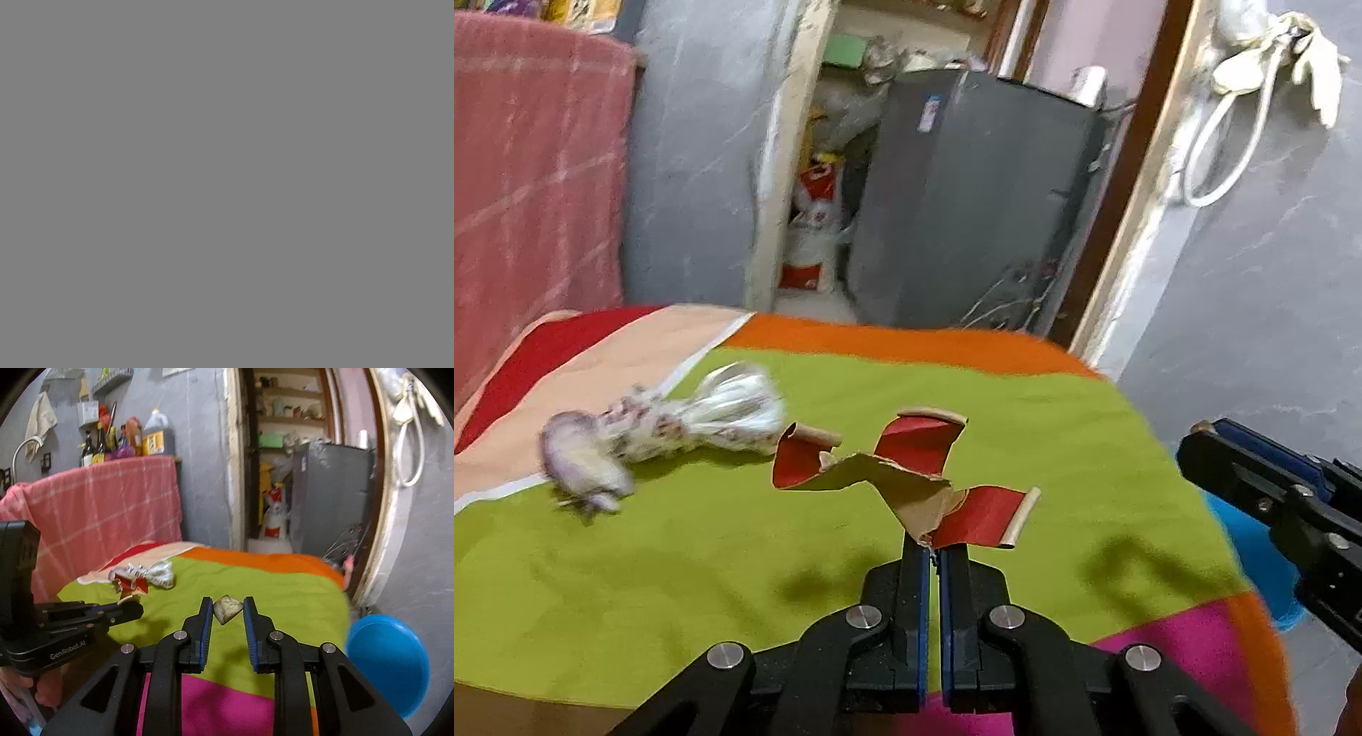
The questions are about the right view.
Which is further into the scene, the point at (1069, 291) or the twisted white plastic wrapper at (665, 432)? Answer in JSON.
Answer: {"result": "point at (1069, 291)"}
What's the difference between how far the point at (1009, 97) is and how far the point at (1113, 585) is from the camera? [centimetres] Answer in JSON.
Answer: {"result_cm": 76.6}
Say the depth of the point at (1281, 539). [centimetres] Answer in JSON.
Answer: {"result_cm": 8.6}
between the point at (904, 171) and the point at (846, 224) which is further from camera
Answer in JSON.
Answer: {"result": "point at (846, 224)"}
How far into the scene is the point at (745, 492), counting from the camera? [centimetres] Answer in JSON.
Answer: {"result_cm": 18.7}
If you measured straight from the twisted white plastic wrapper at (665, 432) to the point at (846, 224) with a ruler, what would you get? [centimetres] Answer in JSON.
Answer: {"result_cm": 151.5}
